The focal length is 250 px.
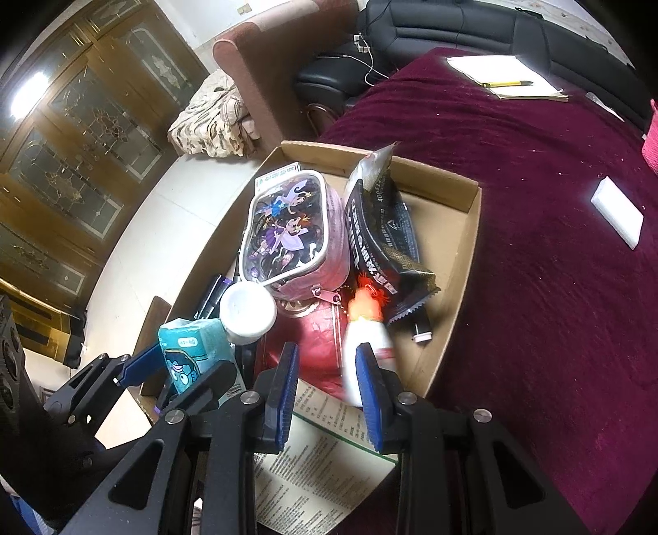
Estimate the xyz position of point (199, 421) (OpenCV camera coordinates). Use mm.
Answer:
(-42, 45, 67)

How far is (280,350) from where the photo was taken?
0.553ft

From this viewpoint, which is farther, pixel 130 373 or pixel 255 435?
pixel 130 373

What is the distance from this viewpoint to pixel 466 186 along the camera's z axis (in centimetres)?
17.1

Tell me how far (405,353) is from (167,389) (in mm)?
205

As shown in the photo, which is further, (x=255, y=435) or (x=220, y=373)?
(x=220, y=373)

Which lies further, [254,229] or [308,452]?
[254,229]

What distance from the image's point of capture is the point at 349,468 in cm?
10.3

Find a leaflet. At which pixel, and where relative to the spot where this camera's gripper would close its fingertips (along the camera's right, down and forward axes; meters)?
(325, 453), offset (-0.001, 0.047, -0.024)

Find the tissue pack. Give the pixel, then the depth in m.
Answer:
(189, 354), 0.129 m

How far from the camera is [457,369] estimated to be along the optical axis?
159mm

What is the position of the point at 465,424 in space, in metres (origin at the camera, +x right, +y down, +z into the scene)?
(0.046, 0.047, 0.065)

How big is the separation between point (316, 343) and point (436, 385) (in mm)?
93

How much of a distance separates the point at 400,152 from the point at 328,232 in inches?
6.78

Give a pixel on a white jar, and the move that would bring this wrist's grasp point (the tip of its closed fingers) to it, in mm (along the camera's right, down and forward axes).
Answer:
(247, 307), offset (-46, -23, 13)

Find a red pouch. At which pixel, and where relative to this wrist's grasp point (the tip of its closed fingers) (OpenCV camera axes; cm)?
(317, 338), offset (-0.6, 0.0, 3.7)

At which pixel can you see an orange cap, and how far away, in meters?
(365, 306), 0.159 meters

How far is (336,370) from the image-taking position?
0.163 meters

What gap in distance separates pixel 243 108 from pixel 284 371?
1.460 meters

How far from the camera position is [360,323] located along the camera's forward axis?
6.10 inches

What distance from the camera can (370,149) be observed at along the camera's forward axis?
26.0 centimetres

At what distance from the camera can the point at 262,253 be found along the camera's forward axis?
0.169 m
